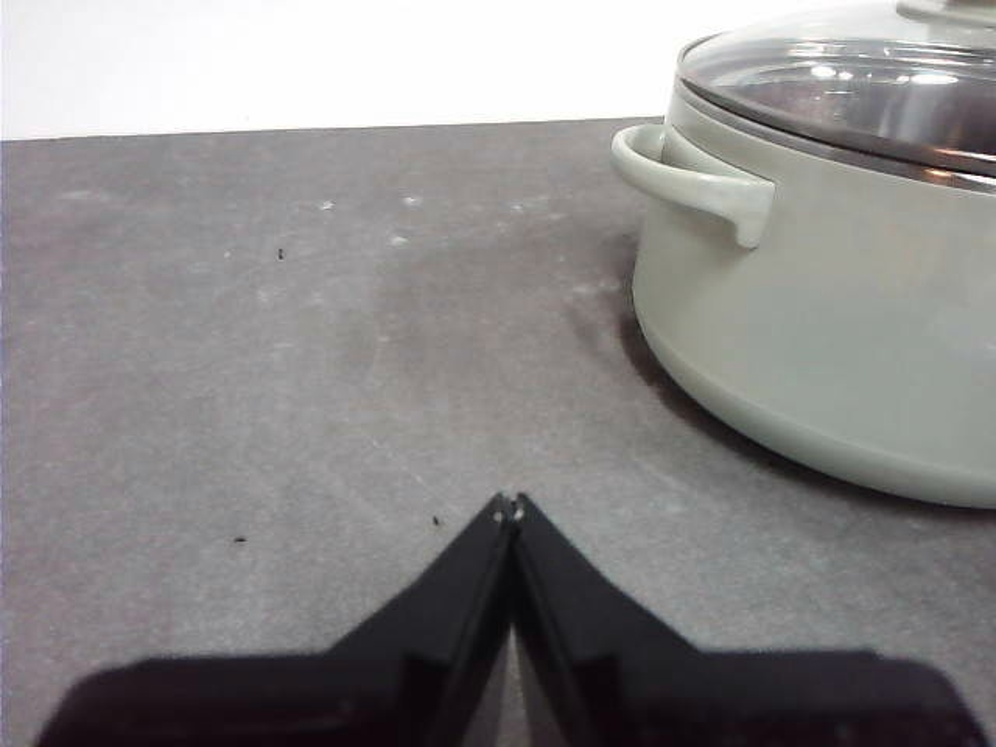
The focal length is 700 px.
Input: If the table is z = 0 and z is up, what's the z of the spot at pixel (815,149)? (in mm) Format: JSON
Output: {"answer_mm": 136}
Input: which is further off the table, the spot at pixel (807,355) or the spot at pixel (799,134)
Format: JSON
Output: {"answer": "spot at pixel (799,134)"}
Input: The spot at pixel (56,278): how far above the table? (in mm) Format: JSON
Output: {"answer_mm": 0}
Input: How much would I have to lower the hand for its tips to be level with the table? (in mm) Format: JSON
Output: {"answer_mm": 108}
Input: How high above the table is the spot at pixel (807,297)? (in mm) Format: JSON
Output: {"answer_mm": 89}
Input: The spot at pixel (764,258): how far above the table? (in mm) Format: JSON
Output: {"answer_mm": 97}
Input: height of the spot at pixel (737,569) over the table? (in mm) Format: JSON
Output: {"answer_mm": 0}
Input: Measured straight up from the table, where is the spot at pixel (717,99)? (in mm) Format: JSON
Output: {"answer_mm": 140}
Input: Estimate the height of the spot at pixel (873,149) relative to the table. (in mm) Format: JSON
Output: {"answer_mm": 140}
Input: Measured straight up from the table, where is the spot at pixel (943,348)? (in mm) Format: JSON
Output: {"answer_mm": 86}
